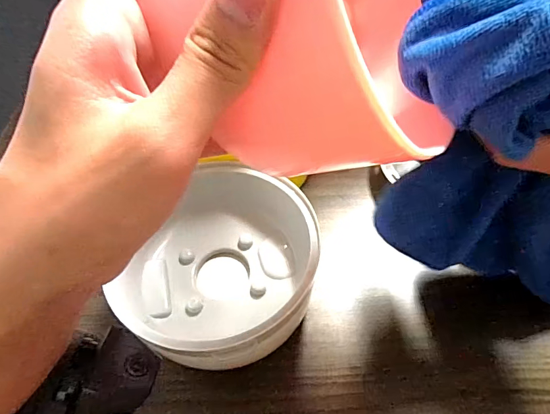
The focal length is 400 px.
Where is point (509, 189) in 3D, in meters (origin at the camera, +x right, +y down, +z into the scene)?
(0.143, -0.011, 0.241)

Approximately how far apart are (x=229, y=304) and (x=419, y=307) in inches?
6.76

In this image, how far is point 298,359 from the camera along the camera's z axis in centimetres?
33.3

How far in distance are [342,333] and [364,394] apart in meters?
0.050

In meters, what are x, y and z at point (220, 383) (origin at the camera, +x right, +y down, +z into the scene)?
(-0.044, 0.143, 0.321)

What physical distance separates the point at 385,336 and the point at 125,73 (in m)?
0.299

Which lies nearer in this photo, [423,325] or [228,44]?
[228,44]

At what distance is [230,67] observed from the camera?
11.8 cm

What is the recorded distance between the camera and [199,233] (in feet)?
1.195

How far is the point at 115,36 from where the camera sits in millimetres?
122

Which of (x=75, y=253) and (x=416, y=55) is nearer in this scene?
(x=75, y=253)

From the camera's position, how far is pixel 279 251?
1.159ft

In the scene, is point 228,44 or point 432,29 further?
point 432,29

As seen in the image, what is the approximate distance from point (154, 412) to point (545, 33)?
0.333 meters

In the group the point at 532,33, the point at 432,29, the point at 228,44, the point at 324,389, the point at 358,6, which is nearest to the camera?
the point at 228,44

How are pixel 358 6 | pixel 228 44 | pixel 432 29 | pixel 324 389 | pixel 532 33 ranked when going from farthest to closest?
pixel 324 389
pixel 358 6
pixel 432 29
pixel 532 33
pixel 228 44

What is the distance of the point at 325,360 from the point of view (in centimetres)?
33.2

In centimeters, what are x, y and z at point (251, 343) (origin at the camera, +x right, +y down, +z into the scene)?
(-1.6, 9.1, 26.5)

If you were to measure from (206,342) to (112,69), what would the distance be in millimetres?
194

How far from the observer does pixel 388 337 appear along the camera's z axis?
1.112 feet

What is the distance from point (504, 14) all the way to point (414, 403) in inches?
10.82

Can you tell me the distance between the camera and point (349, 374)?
32.6cm

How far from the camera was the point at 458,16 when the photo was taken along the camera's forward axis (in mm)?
175
